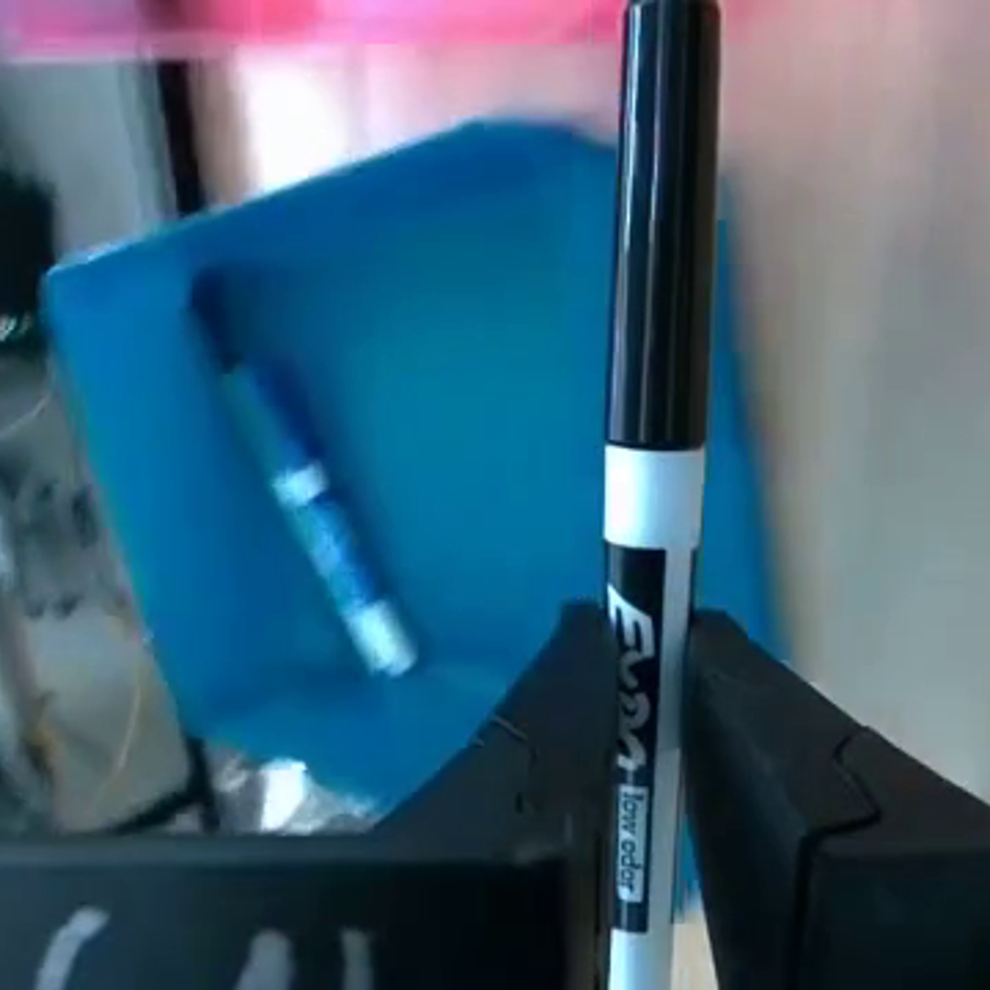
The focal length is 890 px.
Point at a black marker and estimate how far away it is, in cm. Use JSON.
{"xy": [653, 358], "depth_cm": 8.9}
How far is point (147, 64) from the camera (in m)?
0.33
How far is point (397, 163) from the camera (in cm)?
20.9
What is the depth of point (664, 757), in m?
0.10
